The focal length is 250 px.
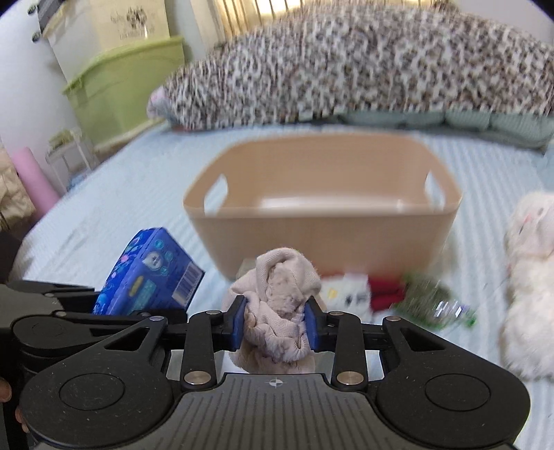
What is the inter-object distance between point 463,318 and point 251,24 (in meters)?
2.219

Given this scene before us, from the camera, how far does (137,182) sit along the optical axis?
0.646 m

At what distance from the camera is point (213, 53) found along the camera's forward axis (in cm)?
77.9

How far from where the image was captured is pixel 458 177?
39.8cm

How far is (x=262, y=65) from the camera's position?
2.116 ft

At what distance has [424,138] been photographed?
54.2 centimetres

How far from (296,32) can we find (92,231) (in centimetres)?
77.7

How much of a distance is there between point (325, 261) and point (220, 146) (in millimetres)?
574

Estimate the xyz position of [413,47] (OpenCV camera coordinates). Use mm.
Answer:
(330, -470, 419)

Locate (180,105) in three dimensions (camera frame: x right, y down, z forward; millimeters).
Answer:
(-345, -504, 803)

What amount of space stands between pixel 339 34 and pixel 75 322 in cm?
75.3

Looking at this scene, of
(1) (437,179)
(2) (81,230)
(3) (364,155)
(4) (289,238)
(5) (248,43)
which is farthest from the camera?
(5) (248,43)

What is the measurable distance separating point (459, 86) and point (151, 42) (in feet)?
4.530

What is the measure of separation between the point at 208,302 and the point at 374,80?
0.619 meters

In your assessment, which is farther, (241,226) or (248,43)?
(248,43)

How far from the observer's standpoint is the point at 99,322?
0.121 metres

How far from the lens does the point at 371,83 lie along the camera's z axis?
0.530 meters

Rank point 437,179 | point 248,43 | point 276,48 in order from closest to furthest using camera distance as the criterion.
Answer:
point 437,179, point 276,48, point 248,43

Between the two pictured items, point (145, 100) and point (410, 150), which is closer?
point (410, 150)

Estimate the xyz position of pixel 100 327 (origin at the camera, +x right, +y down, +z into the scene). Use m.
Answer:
(-0.098, 0.047, 0.116)

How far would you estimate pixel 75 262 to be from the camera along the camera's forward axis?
0.437m

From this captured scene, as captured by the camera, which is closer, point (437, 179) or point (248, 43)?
point (437, 179)

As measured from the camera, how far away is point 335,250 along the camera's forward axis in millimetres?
239
